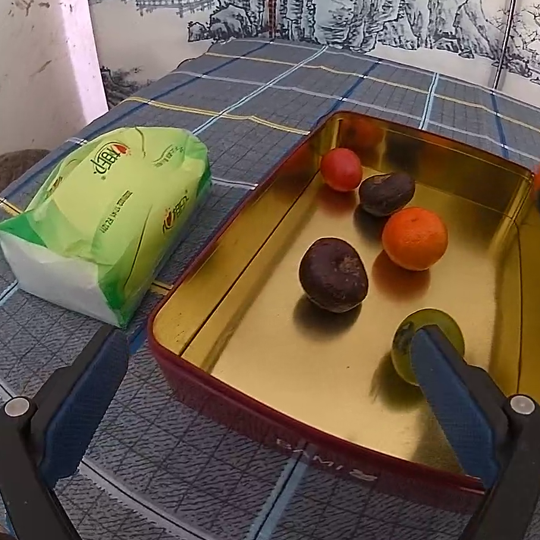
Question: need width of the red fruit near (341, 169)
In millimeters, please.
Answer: 33 millimeters

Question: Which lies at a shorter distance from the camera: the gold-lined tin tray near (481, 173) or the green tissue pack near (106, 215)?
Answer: the green tissue pack

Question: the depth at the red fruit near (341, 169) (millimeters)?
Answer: 266 millimeters

